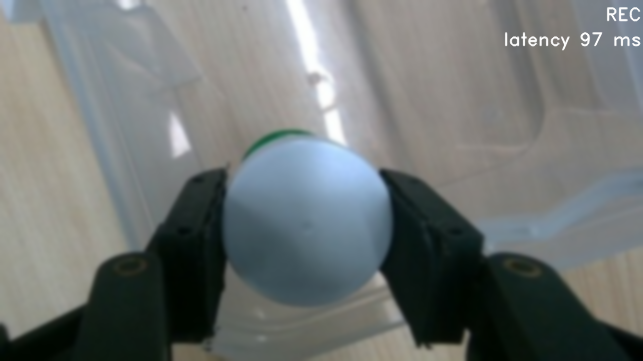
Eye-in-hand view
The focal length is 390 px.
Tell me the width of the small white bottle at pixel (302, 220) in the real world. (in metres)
0.039

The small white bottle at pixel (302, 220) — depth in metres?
0.087

